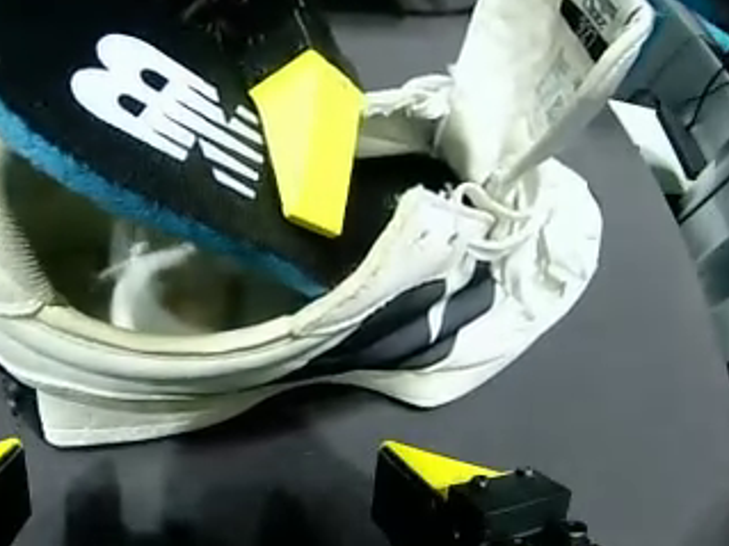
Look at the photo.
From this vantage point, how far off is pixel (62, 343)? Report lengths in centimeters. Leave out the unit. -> 9.9
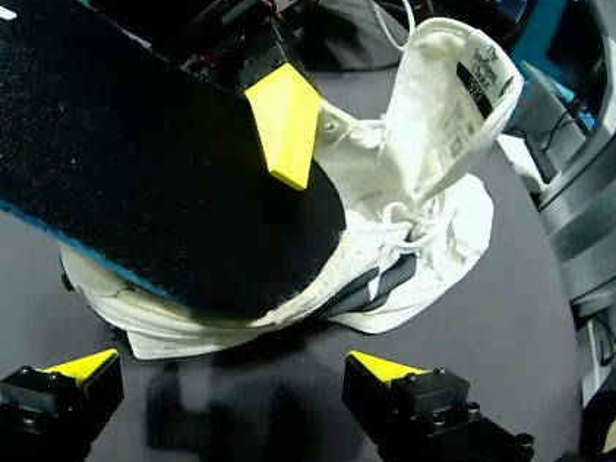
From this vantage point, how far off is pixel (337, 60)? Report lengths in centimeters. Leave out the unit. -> 36.7
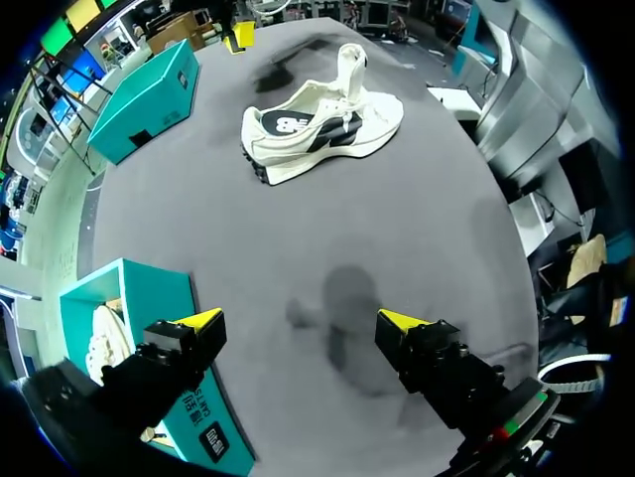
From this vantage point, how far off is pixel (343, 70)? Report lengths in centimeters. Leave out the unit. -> 22.9
